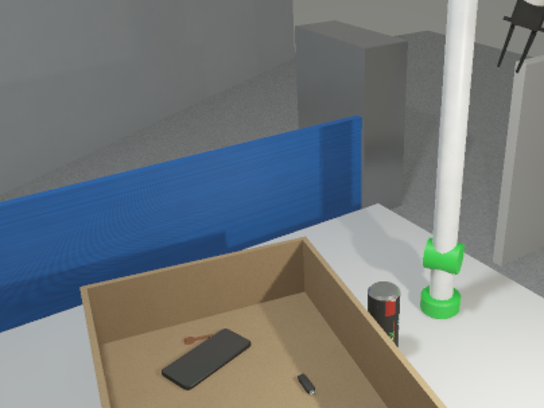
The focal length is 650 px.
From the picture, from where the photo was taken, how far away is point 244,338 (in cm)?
114.6

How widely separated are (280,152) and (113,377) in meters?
0.634

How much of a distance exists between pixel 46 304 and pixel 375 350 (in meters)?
0.702

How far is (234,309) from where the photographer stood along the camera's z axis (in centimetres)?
123.7

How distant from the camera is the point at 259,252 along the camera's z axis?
1.203m

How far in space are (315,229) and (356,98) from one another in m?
1.529

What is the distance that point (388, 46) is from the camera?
281.7 centimetres

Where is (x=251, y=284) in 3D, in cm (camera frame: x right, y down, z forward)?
(-3.7, 15.0, 122.7)

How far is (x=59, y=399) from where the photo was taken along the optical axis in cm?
106.5

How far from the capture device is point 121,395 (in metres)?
1.056

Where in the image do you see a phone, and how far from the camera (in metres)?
[205, 358], 1.106 metres

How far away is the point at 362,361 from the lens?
3.422 ft

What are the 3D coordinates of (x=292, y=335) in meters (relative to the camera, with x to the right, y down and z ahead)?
(0.038, 0.233, 1.155)

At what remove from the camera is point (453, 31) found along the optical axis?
955mm
